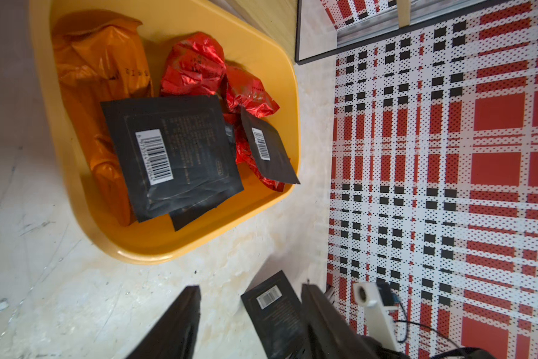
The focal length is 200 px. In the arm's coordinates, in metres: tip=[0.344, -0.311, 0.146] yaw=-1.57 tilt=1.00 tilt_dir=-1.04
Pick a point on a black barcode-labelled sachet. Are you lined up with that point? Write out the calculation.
Black barcode-labelled sachet: at (158, 169)
Going straight down, the gripper lands at: (171, 261)
Offset right in the picture ≈ 0.005 m (as if seen from straight overhead; perspective puts the point's pixel left of the landing spot)
Offset up in the picture ≈ 0.057 m
Picture right, in the arm's axes = (cos(yaw), sin(yaw)) = (cos(-1.57), sin(-1.57)) = (0.001, -1.000)
Picture up, in the arm's axes = (-sin(yaw), cos(yaw)) = (1.000, 0.001)
Move = offset right * picture right + offset up * picture up = 0.005 * (0.001, -1.000) + 0.057 * (1.000, 0.001) = (0.057, -0.005) m
New position = tip + move = (0.344, -0.311) + (0.057, -0.005) = (0.401, -0.316) m
Distance to move = sqrt(0.057^2 + (-0.005)^2) = 0.057 m
Lined up (within 0.02 m)? 0.057 >= 0.02, so no
